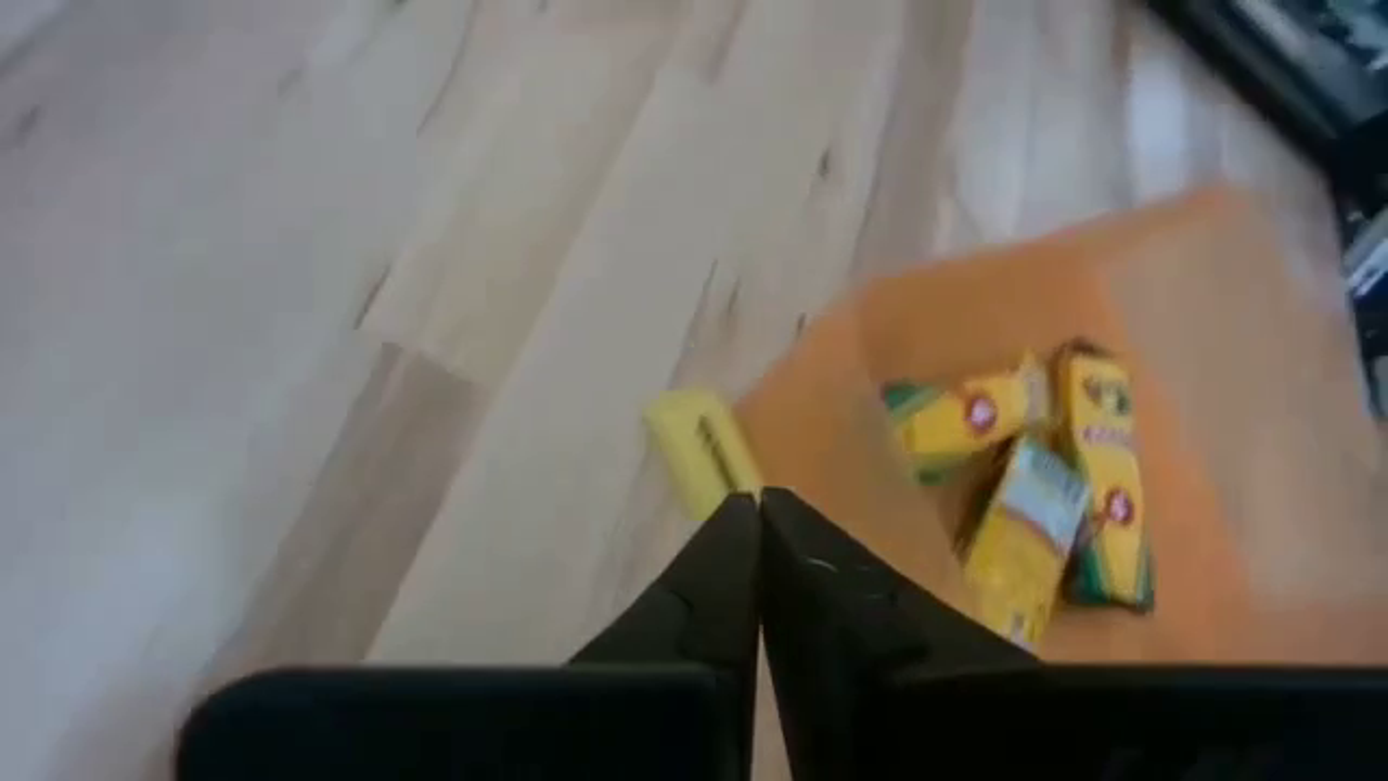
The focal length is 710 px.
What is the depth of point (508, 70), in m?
0.225
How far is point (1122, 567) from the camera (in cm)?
25.9
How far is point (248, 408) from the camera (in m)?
0.161
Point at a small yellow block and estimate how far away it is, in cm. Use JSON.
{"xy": [699, 452], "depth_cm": 20.2}
